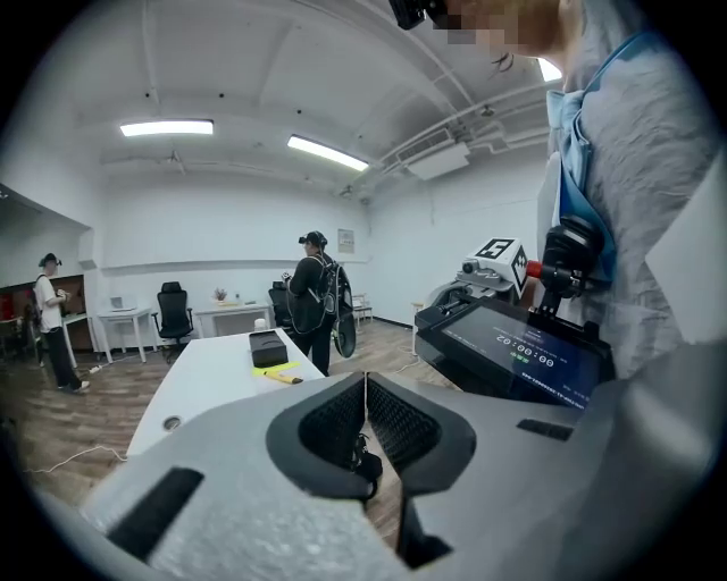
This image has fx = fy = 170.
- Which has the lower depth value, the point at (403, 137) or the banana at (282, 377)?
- The banana at (282, 377)
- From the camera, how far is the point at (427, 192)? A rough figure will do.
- 2.8m
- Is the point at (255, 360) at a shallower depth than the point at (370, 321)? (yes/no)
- Yes
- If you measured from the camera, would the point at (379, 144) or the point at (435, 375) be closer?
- The point at (435, 375)
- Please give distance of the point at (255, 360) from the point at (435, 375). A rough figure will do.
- 1.8m
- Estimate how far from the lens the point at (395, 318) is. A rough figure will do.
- 3.7m
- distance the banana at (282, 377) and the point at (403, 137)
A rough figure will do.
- 3.3m
